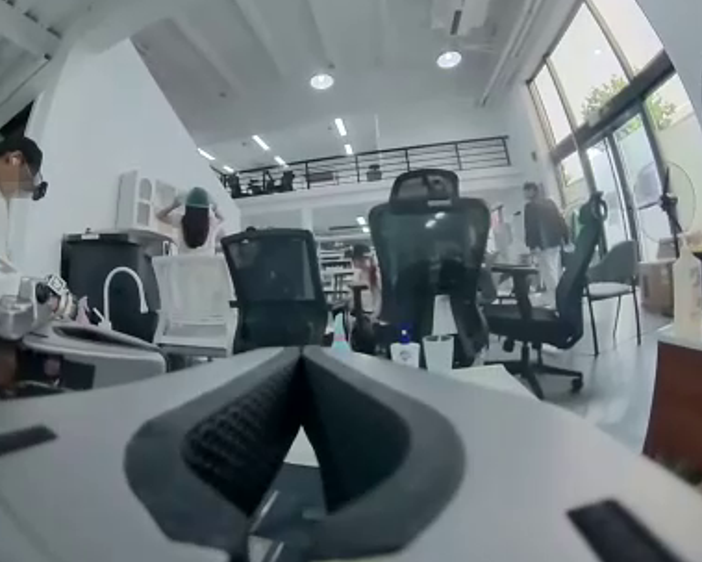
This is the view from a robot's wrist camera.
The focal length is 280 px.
> Depth to the point at (104, 214), please.
Options: 5.96 m | 2.05 m | 3.50 m
2.05 m
> Tell me the distance from the viewpoint to the point at (434, 247).
Options: 0.57 m | 0.29 m | 1.13 m
1.13 m
> How far away from the viewer does the point at (162, 153) sit?
Options: 2.81 m | 12.59 m | 5.94 m
2.81 m
> Not the pixel distance, the real one: how far is the point at (162, 153) from the point at (369, 169)?
Options: 6.29 m | 3.11 m | 4.42 m
4.42 m
> Tell me: the point at (341, 197) or the point at (169, 178), which is nearer the camera?
Options: the point at (341, 197) | the point at (169, 178)
the point at (169, 178)
> Pick the farther one: the point at (369, 169) or the point at (134, 282).
Options: the point at (369, 169) | the point at (134, 282)
the point at (369, 169)
> What distance is there between the point at (169, 178) and the point at (134, 282)?
Options: 1.71 m | 2.44 m | 1.20 m | 0.84 m
2.44 m
> Distance of the point at (341, 197) relative to the point at (434, 247)?
Options: 10.43 m | 7.40 m | 3.72 m | 5.25 m
5.25 m
